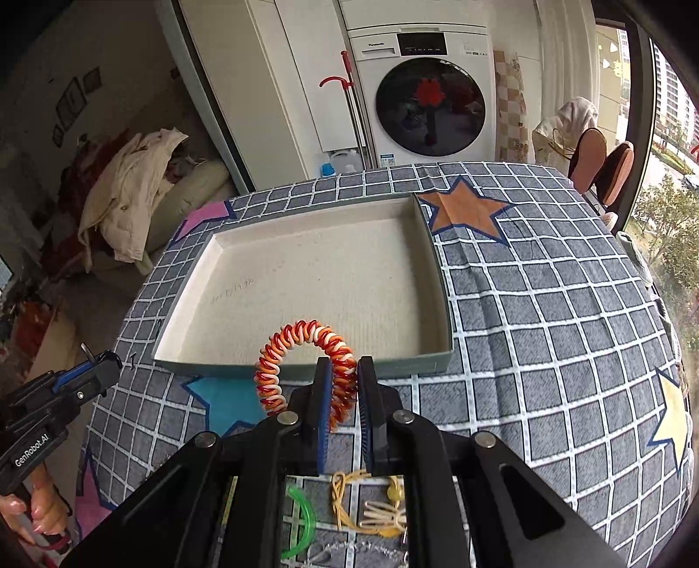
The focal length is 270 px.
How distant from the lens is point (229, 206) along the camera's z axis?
0.475m

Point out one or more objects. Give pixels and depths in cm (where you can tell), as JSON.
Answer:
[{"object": "green bangle", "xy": [302, 524]}, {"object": "yellow cord ornament", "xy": [371, 507]}, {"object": "checked tablecloth", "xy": [546, 306], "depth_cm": 20.7}]

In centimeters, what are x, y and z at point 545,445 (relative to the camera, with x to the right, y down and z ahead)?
(15.3, 11.1, 13.6)

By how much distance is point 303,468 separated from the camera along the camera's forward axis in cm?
6.0

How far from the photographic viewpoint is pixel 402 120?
39.07 inches

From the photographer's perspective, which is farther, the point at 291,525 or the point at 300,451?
the point at 291,525

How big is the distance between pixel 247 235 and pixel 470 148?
1.180 metres

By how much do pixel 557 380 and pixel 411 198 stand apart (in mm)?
255

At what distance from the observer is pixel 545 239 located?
251mm

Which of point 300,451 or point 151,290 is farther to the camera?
point 151,290

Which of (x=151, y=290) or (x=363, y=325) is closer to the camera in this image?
(x=363, y=325)

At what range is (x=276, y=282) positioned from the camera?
30.3 cm

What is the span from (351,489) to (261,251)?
0.979ft

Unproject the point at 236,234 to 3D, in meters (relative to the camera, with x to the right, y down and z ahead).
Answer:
(-0.153, -0.093, 0.361)

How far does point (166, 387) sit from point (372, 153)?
4.052 ft

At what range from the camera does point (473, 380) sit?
187 mm

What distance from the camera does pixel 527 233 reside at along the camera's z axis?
0.871 feet

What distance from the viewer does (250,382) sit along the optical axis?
0.763 feet
